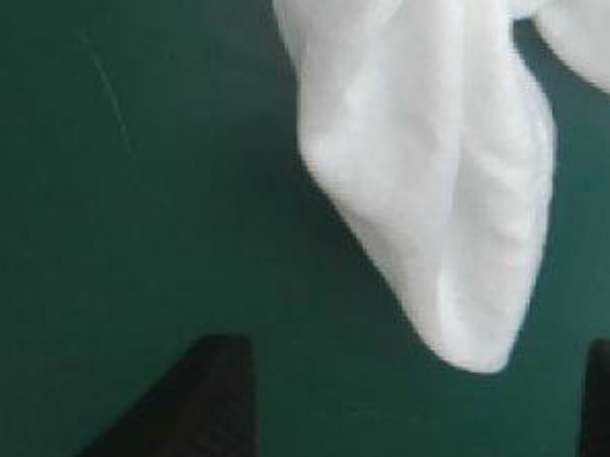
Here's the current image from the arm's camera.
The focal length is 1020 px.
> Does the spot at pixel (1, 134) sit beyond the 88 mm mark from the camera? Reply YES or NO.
YES.
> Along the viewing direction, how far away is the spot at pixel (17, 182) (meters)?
About 0.195 m.
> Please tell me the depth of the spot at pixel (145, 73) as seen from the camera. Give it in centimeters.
About 18.7 cm.
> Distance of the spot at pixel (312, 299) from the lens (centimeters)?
About 19.1 cm.
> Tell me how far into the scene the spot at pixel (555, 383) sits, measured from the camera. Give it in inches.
About 7.4 in.
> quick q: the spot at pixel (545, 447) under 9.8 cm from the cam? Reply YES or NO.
NO.
